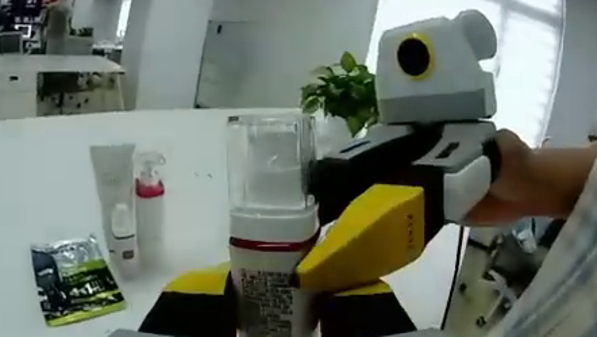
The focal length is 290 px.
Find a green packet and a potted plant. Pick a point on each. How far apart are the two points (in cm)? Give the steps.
Green packet: pixel (76, 284), depth ≈ 26.9 cm
Potted plant: pixel (343, 90), depth ≈ 99.3 cm
Difference across the image ≈ 62.2 cm
Depth difference = 99.3 - 26.9 = 72.4 cm
Total distance = sqrt(difference across the image^2 + depth difference^2) = sqrt(62.2^2 + 72.4^2) = 95.4 cm
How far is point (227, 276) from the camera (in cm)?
9.5
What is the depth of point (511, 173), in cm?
14.4
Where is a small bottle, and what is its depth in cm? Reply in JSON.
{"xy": [123, 232], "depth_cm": 29.7}
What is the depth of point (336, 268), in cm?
7.6
